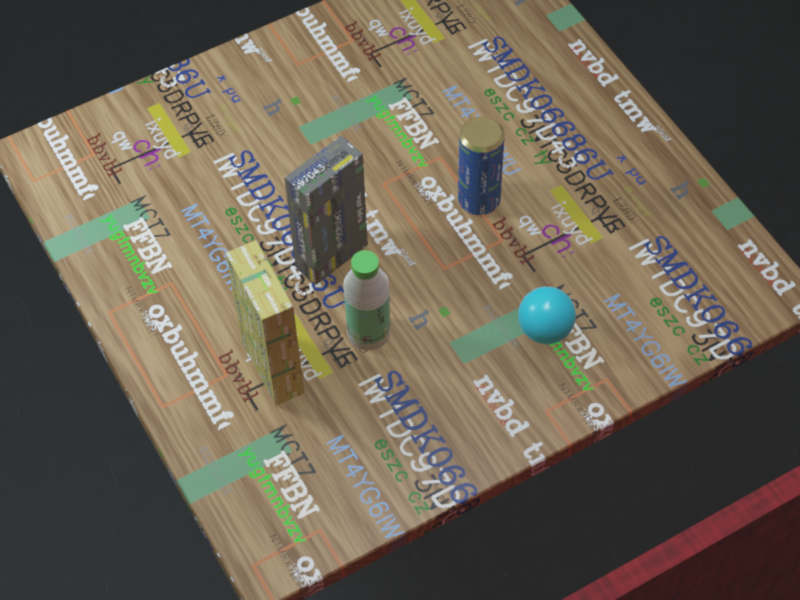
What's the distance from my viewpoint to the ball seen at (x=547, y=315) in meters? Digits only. 1.87
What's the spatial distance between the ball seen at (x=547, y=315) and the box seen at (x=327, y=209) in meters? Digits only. 0.28
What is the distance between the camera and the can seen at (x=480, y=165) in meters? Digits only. 1.93
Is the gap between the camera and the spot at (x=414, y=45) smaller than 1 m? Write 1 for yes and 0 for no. 0
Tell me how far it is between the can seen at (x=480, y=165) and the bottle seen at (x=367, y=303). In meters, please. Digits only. 0.23
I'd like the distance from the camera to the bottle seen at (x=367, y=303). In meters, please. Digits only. 1.83
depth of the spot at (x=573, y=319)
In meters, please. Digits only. 1.88
